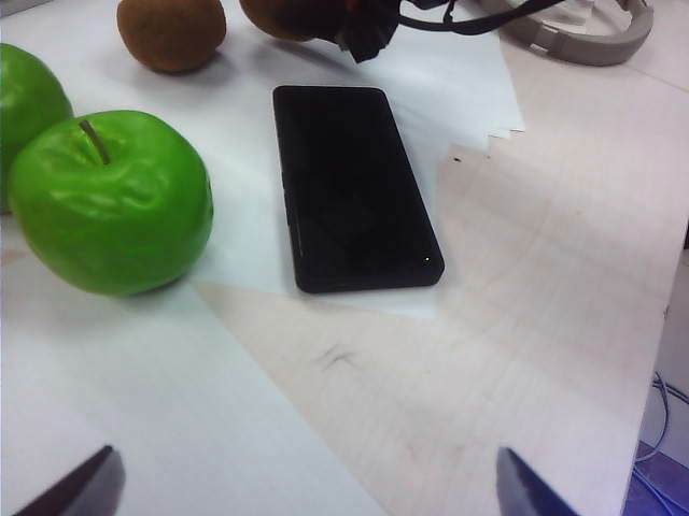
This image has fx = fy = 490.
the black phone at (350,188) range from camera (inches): 11
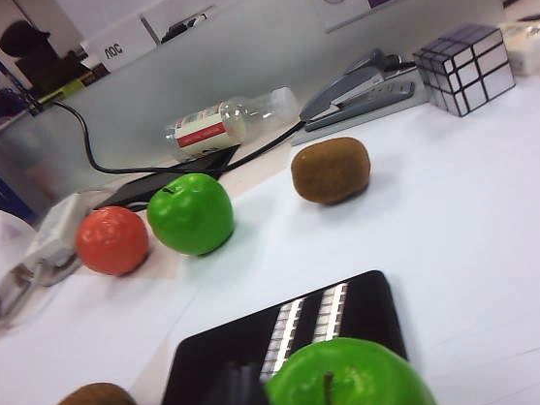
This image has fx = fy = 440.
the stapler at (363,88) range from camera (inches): 19
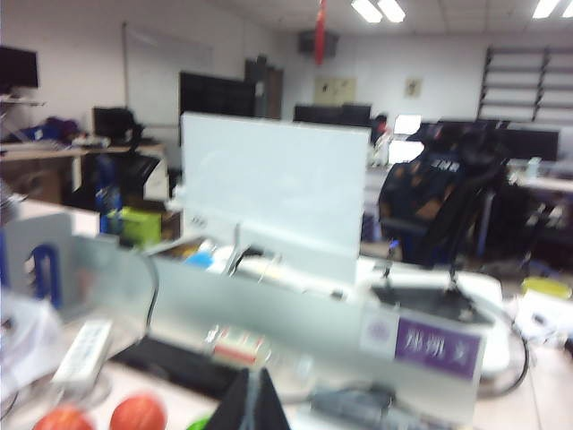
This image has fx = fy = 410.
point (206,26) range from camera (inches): 227
